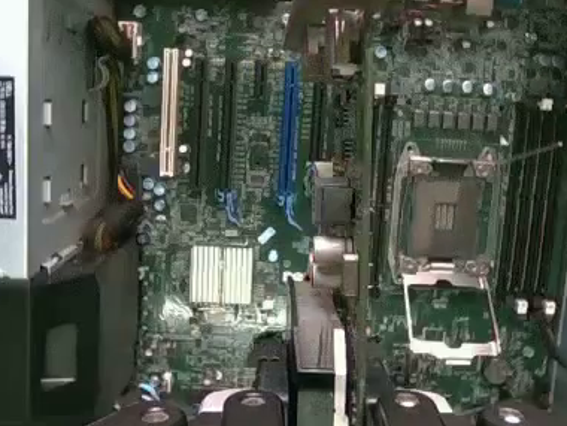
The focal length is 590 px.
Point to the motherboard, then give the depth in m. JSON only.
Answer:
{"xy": [464, 103], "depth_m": 0.409}

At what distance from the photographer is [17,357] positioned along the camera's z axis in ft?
0.917

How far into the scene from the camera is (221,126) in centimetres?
40.5

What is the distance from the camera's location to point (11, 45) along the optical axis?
0.839 ft

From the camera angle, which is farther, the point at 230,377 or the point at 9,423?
the point at 230,377

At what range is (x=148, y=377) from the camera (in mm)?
437

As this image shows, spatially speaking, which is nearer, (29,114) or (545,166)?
(29,114)

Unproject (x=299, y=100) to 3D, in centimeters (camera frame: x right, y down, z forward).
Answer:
(1.1, -7.8, 40.5)

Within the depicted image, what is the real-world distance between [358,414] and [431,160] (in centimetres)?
31.1

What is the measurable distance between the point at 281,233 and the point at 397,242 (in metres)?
0.084

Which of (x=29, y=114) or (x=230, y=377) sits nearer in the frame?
(x=29, y=114)

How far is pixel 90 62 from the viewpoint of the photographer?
1.144 ft

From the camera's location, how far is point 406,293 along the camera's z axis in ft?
1.331

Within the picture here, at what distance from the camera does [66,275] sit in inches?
11.70

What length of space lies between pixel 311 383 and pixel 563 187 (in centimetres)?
36.0

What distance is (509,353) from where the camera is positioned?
0.443 meters

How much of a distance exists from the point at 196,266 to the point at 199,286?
0.014m

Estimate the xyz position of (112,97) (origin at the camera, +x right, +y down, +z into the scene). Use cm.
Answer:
(-11.3, -7.6, 38.6)
